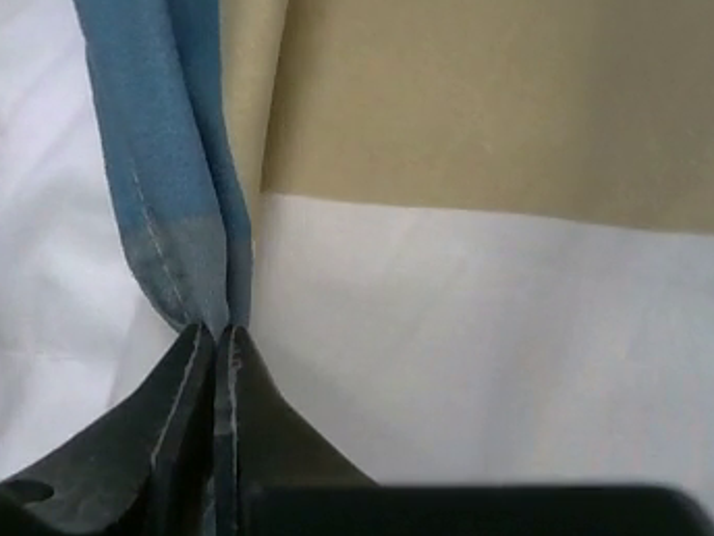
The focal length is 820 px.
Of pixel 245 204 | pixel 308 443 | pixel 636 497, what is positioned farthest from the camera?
pixel 245 204

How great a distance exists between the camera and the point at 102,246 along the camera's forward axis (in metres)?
0.199

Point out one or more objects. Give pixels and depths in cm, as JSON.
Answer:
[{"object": "pillowcase", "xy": [150, 55], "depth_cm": 19.2}]

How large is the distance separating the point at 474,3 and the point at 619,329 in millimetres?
87

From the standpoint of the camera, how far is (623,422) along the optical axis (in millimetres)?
193

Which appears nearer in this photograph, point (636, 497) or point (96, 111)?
point (636, 497)

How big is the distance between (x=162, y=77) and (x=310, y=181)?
0.044 m

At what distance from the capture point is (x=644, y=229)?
0.679 feet

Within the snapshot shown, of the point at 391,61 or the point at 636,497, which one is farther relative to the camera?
the point at 391,61

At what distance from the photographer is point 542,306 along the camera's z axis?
20.0 centimetres

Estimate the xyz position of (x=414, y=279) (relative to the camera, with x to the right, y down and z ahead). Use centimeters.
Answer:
(1.3, 0.3, 19.8)

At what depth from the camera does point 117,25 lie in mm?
197

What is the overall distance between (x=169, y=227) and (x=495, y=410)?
0.285 feet

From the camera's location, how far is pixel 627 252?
0.205m

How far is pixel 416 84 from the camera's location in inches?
8.09

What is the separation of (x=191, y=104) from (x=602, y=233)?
10.4 cm

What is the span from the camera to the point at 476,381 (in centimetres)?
19.5

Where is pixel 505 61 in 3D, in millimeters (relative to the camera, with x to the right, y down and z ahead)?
(36, -51, 207)
